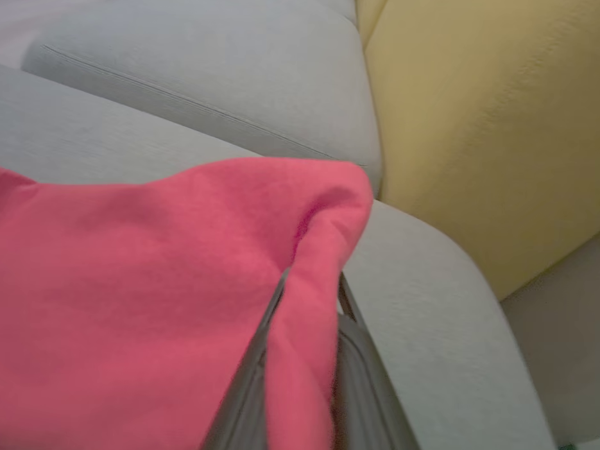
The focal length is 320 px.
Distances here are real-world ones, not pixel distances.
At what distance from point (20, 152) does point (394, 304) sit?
29.3 cm

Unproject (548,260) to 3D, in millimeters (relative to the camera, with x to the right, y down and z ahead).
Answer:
(409, 57, 500)

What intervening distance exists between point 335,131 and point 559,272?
44.3 centimetres

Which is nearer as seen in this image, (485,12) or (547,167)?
(547,167)

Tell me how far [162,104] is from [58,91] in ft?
0.494

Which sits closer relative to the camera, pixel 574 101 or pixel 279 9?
pixel 574 101

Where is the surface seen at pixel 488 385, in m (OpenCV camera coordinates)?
(0.151, 0.128, 0.237)

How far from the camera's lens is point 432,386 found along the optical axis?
211 mm

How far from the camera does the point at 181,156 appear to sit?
0.285 meters

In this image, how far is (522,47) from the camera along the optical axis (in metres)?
0.364

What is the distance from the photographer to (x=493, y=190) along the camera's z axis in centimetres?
43.3

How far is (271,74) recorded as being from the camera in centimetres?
53.3

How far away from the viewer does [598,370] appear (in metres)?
0.418

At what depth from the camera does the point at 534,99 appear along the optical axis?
36.2cm

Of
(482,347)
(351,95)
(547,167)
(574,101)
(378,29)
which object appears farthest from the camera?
(378,29)

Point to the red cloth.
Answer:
[121, 282]

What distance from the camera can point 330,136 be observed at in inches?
19.59

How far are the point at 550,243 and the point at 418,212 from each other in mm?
214
